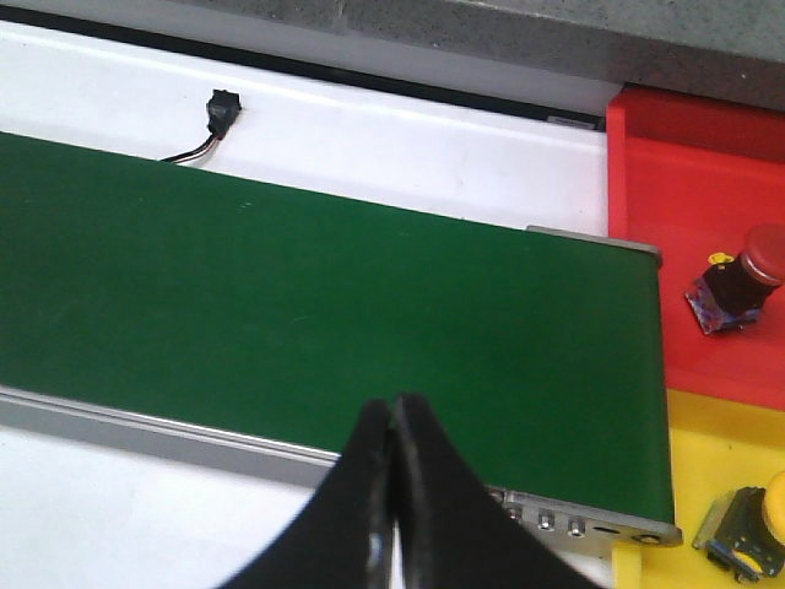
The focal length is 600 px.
From the wrist camera view, is the red plastic tray at (696, 174) on the gripper's left side? (yes/no)
Answer: no
From the jaws, how far left or right is the yellow plastic tray at (726, 444)?
Answer: 19.4 cm right
Fingertips: closer than 60 cm to the red button at (764, 248)? (yes/no)
Answer: yes
Estimate depth: the red plastic tray at (696, 174).
Answer: 47.6 cm
fingertips to the yellow plastic tray at (726, 444), forward component along the tool axis only?
Answer: 20.5 cm
